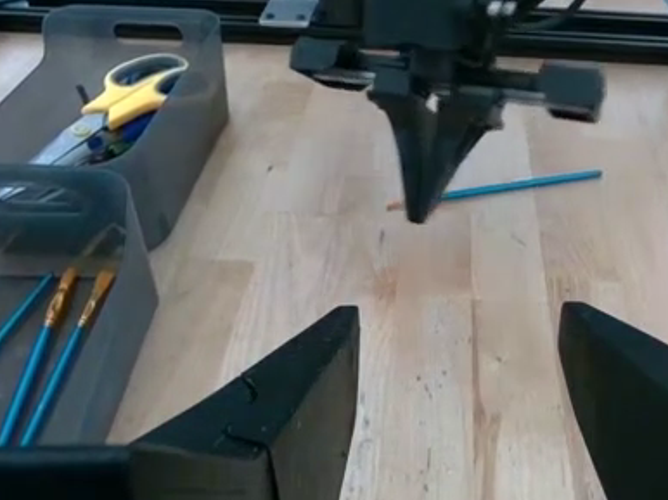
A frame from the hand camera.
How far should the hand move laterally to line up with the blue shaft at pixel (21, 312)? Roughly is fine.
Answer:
Roughly 24 cm to the left for the blue shaft at pixel (21, 312).
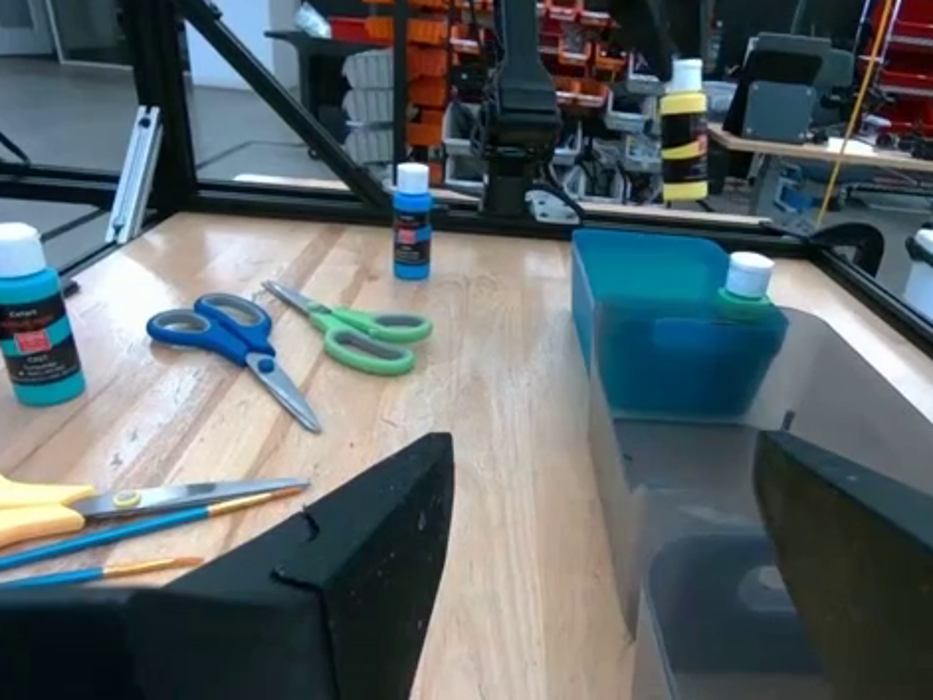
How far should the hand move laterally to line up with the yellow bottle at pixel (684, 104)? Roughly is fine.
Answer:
Roughly 9 cm to the right for the yellow bottle at pixel (684, 104).
